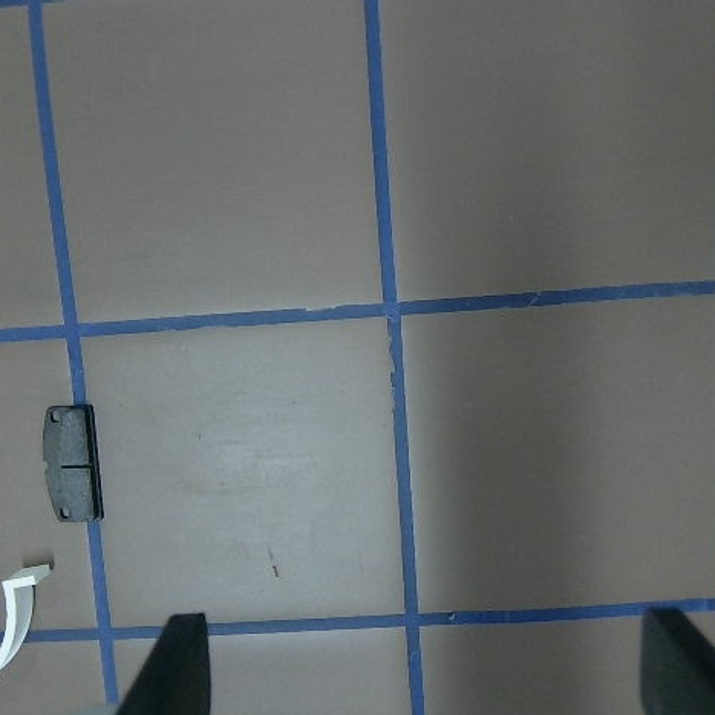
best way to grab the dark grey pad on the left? Grip across its narrow width, near the middle.
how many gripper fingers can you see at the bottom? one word Two
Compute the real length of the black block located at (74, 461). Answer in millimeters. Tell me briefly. In real life, the black block located at (74, 461) is about 89 millimeters long.
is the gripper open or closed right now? It's open, with the two fingers well apart.
